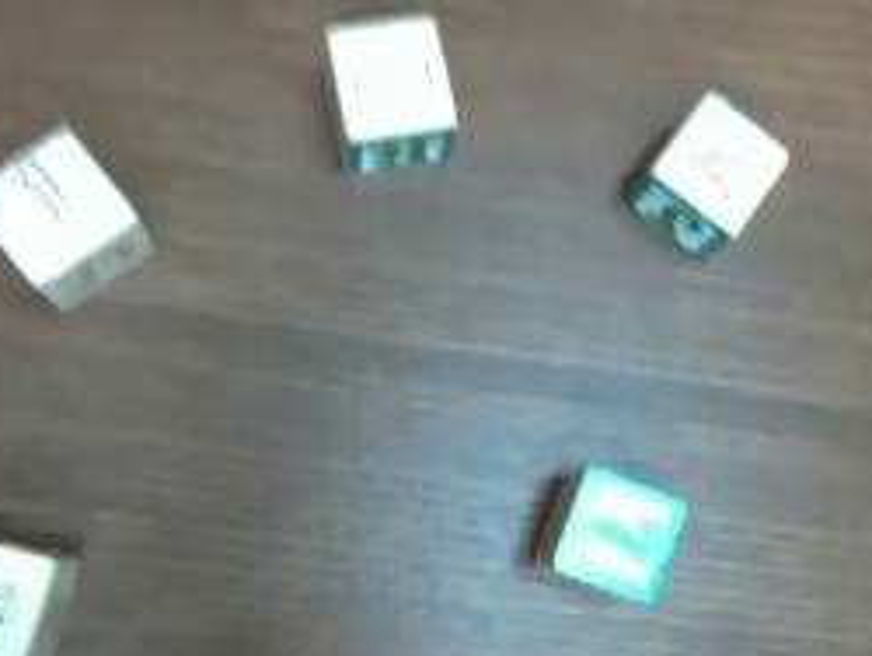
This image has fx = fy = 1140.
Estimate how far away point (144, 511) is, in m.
0.304
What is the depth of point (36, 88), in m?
0.309
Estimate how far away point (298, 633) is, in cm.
31.0
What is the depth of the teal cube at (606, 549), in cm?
29.7
